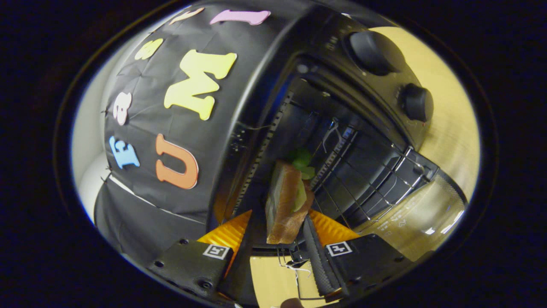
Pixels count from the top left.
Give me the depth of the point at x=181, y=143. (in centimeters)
about 54.9 cm
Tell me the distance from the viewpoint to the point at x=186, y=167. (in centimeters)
about 58.6 cm
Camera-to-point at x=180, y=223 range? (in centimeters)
about 60.5 cm
